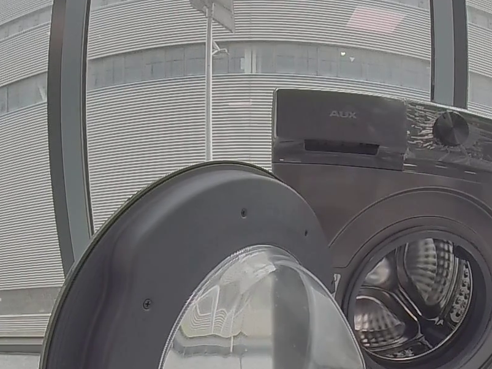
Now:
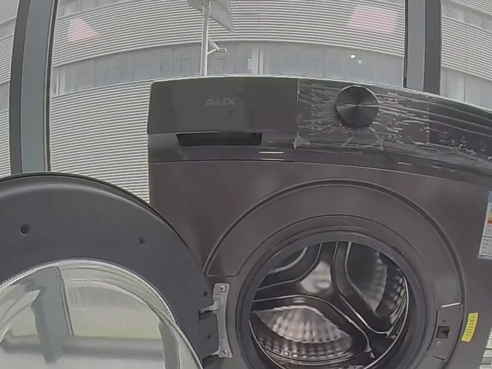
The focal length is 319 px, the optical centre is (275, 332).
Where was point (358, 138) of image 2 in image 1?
[452, 154]
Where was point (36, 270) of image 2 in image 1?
[247, 251]
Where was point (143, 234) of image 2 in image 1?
[306, 227]
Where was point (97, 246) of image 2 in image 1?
[281, 235]
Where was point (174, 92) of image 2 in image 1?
[299, 102]
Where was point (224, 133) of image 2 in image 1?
[345, 142]
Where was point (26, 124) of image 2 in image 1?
[66, 121]
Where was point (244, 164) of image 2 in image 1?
[361, 170]
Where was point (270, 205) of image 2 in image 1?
[380, 206]
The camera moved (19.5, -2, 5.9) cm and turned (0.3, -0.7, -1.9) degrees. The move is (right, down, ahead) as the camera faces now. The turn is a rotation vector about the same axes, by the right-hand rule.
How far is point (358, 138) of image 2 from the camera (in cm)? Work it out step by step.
Match in image 1: (452, 154)
Lens distortion: too large to triangulate
Depth by eye ≈ 38.2 cm
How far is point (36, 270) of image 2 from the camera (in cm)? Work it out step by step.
Match in image 1: (247, 251)
Lens distortion: too large to triangulate
Depth by eye ≈ 24.7 cm
